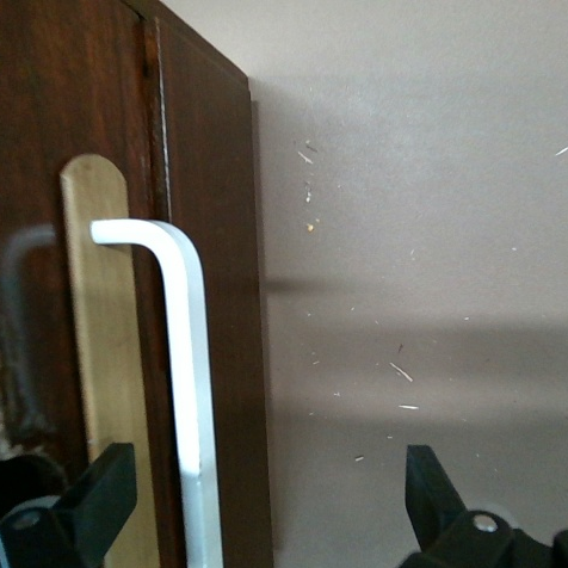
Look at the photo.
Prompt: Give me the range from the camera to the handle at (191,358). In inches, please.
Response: 5.7

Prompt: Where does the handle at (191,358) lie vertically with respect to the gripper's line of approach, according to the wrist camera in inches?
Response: up: 1.7

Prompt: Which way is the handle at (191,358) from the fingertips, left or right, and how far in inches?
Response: left: 0.8

